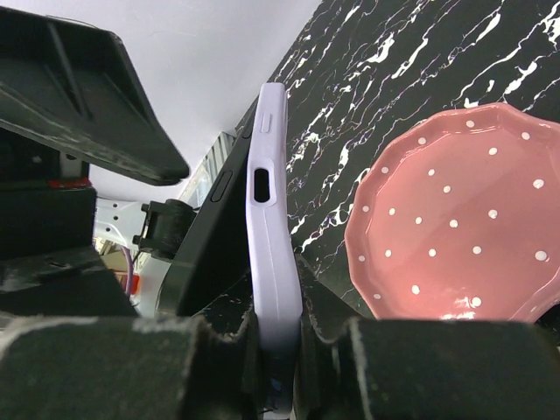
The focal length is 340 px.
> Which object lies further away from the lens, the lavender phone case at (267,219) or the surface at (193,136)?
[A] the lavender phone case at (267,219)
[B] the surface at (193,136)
[B] the surface at (193,136)
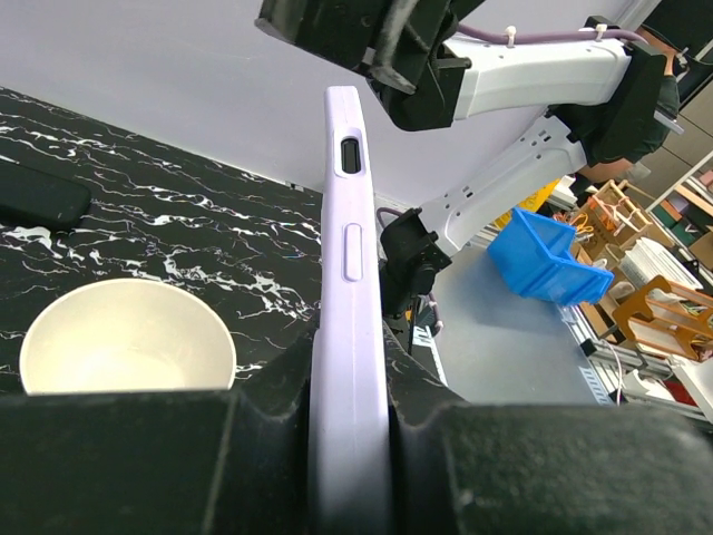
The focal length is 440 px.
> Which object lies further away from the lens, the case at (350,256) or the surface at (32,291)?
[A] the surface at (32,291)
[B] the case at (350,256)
[A] the surface at (32,291)
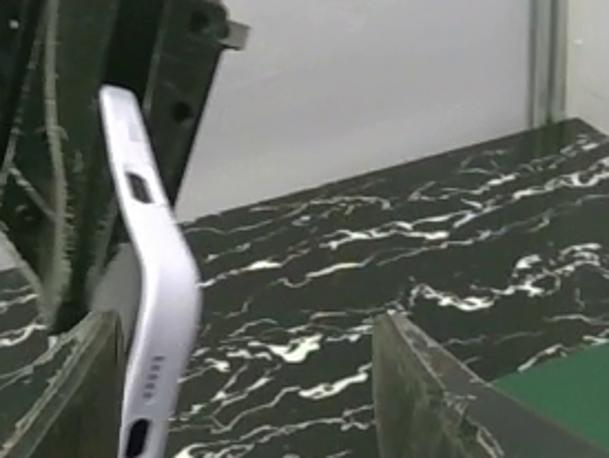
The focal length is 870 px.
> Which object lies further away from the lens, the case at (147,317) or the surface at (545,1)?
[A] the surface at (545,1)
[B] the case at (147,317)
[A] the surface at (545,1)
